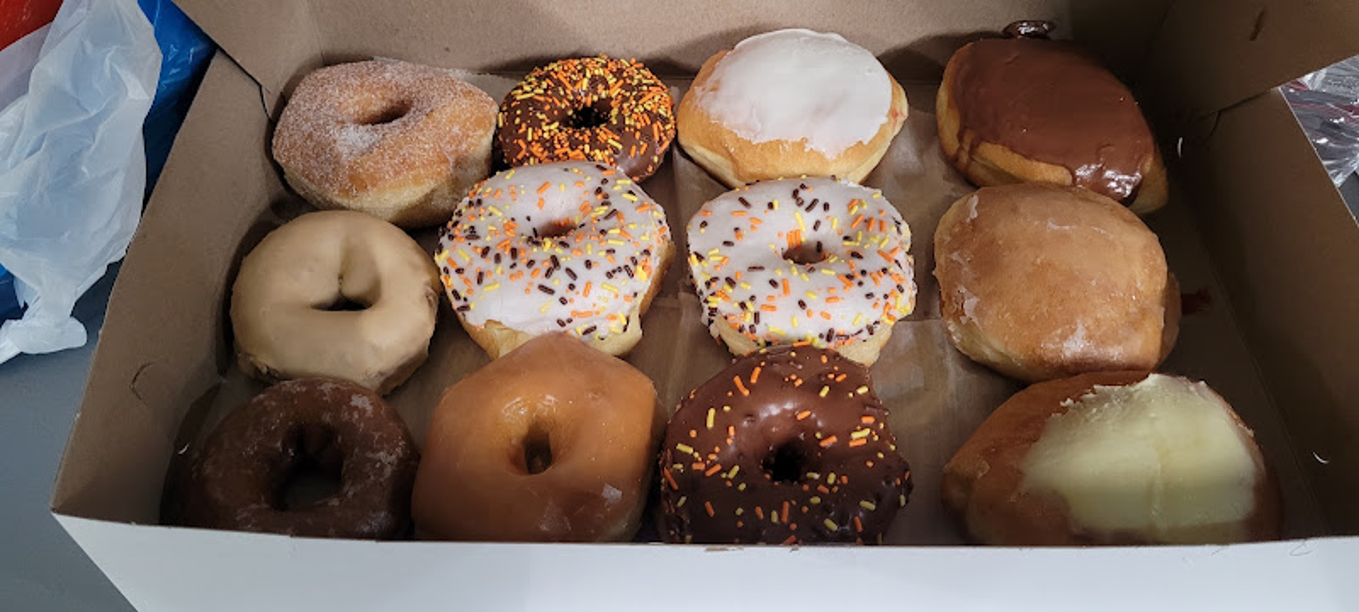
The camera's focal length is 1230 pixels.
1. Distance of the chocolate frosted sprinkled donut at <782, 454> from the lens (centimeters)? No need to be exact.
47 centimeters.
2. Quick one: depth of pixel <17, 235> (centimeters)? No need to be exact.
Pixel <17, 235> sits about 45 centimeters away.
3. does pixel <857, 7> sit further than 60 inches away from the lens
No.
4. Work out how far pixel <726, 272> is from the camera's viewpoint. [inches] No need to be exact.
Its depth is about 19 inches.
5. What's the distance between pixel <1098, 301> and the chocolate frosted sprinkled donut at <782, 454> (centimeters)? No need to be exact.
roughly 14 centimeters
